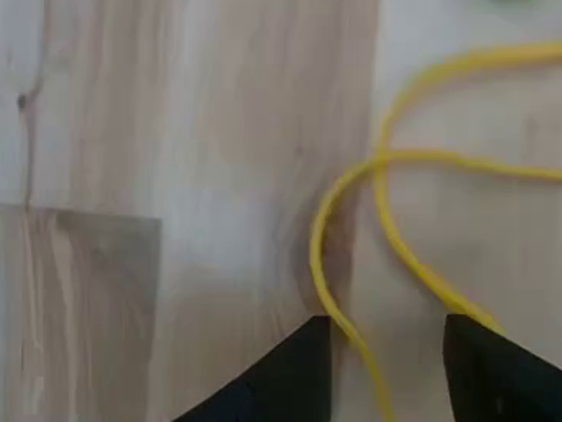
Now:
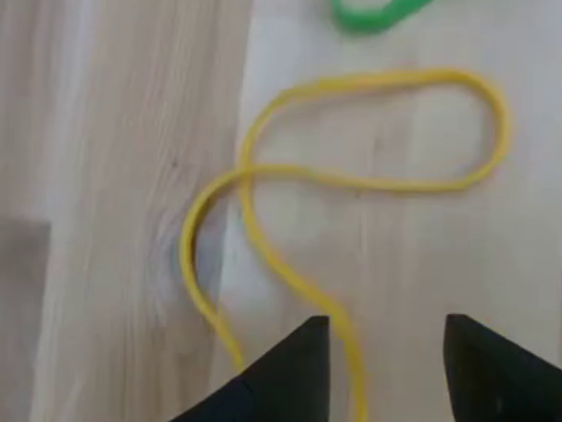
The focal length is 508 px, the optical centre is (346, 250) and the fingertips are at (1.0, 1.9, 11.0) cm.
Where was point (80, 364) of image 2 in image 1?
[197, 371]
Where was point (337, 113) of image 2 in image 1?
[486, 90]
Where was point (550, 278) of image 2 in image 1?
out of view
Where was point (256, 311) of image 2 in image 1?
[391, 313]
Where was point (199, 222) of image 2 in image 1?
[329, 217]
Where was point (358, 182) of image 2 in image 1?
[508, 170]
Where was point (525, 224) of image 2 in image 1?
out of view
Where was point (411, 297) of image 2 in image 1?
out of view
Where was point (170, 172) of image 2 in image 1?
[295, 161]
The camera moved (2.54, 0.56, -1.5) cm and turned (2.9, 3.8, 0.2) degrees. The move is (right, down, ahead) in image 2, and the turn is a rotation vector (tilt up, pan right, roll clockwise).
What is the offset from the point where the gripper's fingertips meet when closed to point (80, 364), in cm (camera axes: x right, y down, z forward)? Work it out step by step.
Match in image 1: (197, 371)
Lens distortion: small
Corrected for the turn = (197, 371) rotated by (-2.9, -3.8, -0.2) degrees = (158, 402)
Shift in x = 158 − 80 = 78 px
Pixels from centre = 158 − 346 = -188 px
Depth = (focal length × move right − pixels from centre × move ahead) / shift = (508 × 2.54 − (-188) × (-1.5)) / 78 = (1290.32 − 282) / 78 = 1008.32 / 78 = 12.9 cm
Right of the camera = (x − centre x) × depth / focal length = (80 − 346) × 12.9 / 508 = -6.8 cm
Down from the camera = (y − centre y) × depth / focal length = (364 − 250) × 12.9 / 508 = 2.9 cm
From the fingertips = (right, down, depth) − fingertips = (-6.8, 2.9, 12.9) − (1.0, 1.9, 11.0) = (-7.8, 1.0, 1.9) cm
Between the fingers? no
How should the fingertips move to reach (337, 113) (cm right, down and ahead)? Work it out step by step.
Match in image 1: (486, 90)
Lens distortion: small
Corrected for the turn = (486, 90) rotated by (-2.9, -3.8, -0.2) degrees = (448, 120)
Shift in x = 448 − 337 = 111 px
Pixels from centre = 448 − 346 = 102 px
Depth = (focal length × move right − pixels from centre × move ahead) / shift = (508 × 2.54 − 102 × (-1.5)) / 111 = (1290.32 − (-153)) / 111 = 1443.32 / 111 = 13.0 cm
Right of the camera = (x − centre x) × depth / focal length = (337 − 346) × 13.0 / 508 = -0.2 cm
Down from the camera = (y − centre y) × depth / focal length = (113 − 250) × 13.0 / 508 = -3.5 cm
From the fingertips = (right, down, depth) − fingertips = (-0.2, -3.5, 13.0) − (1.0, 1.9, 11.0) = (-1.2, -5.4, 2.0) cm
Between the fingers? no
